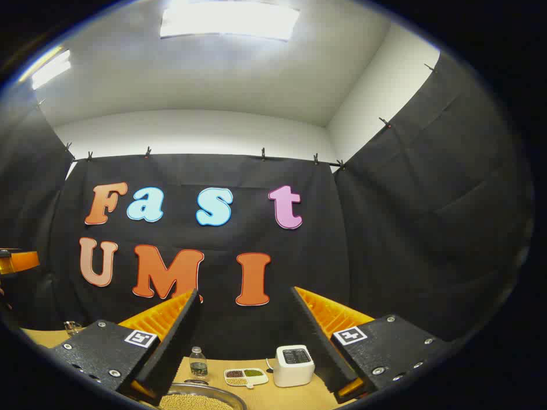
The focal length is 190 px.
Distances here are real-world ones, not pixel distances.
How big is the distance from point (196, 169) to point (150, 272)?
0.588 meters

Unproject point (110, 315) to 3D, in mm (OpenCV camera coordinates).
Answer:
(-693, 547, 463)

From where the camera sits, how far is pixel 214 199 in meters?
0.822

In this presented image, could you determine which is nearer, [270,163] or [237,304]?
[237,304]

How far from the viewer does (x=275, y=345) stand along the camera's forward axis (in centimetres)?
62.1

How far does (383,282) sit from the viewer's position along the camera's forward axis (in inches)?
26.93

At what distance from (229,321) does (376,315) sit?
654 mm

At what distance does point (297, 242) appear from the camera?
0.850 m

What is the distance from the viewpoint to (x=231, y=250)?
74.7cm

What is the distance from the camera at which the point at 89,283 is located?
1.586 feet

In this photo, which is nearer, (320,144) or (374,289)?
(374,289)

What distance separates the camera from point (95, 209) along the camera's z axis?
621mm

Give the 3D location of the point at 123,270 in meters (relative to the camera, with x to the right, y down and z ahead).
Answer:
(-0.624, 0.307, 0.584)

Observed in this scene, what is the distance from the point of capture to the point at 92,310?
433mm

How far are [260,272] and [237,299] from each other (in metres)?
0.159

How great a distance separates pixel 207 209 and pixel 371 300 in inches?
35.04

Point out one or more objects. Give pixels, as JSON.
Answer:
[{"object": "pot", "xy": [201, 401]}]
